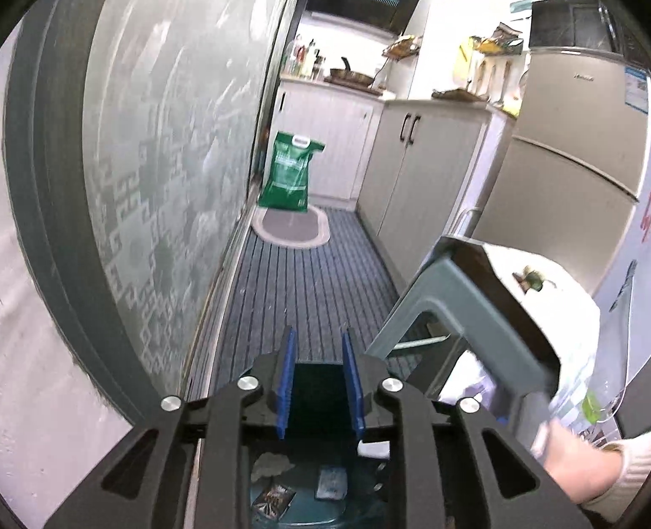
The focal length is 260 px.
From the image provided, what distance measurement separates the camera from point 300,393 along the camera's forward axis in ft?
1.078

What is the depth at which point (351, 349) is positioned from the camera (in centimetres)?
10.1

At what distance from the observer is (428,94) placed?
1181 millimetres

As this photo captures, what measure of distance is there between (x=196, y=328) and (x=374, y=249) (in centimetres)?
93.3

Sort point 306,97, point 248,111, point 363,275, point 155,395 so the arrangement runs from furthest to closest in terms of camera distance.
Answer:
point 306,97 → point 363,275 → point 248,111 → point 155,395

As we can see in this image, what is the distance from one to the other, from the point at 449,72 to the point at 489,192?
1097mm

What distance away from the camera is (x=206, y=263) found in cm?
49.4

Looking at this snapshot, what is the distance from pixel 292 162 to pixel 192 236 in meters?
1.026

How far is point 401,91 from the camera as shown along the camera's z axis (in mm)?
1285

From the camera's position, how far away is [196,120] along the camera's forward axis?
27.8 cm

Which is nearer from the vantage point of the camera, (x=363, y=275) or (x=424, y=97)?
(x=363, y=275)

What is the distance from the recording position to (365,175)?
4.758 ft

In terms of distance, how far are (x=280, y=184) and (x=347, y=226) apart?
1.366 ft

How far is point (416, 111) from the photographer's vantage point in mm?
890

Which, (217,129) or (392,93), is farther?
(392,93)

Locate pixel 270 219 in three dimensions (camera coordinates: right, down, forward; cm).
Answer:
(-26.4, -21.6, 122.1)

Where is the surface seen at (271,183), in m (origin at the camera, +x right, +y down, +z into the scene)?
(-0.283, -0.430, 1.303)

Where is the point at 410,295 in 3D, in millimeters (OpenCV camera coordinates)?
(124, 45, 364)

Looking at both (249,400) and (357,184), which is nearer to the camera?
(249,400)

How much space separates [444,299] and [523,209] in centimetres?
40.6

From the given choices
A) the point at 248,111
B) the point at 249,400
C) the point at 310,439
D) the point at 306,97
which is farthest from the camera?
the point at 306,97

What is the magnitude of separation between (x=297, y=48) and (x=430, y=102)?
81.6 cm

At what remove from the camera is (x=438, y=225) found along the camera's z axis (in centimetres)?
73.9
